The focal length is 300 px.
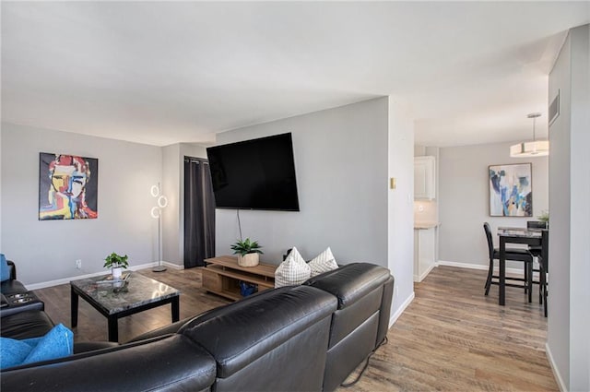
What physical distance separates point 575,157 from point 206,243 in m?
5.51

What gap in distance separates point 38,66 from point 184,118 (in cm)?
166

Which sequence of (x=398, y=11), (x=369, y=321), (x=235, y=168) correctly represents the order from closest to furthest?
(x=398, y=11) < (x=369, y=321) < (x=235, y=168)

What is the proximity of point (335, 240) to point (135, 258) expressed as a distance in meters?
3.99

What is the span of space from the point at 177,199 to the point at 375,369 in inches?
178

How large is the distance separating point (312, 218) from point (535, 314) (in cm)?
272

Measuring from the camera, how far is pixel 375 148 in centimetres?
307

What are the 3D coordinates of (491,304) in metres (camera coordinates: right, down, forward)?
(2.42, 1.34, 3.65)

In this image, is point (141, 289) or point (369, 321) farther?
point (141, 289)

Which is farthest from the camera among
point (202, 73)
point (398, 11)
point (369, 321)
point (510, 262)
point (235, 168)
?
point (510, 262)

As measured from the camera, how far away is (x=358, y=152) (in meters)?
3.21

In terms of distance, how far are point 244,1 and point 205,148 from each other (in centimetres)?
471

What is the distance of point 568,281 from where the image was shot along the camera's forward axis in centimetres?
188

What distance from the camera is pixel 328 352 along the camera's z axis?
1667 millimetres

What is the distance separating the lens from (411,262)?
147 inches

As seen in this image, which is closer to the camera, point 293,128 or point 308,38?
point 308,38

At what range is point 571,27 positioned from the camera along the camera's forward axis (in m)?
1.81

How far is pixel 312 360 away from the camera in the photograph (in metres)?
1.48

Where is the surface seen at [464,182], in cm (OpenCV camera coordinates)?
(332, -27, 582)

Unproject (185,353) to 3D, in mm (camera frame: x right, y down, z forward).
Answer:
(-357, 516, 972)

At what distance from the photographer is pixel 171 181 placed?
570 cm

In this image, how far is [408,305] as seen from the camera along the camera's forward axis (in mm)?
3553
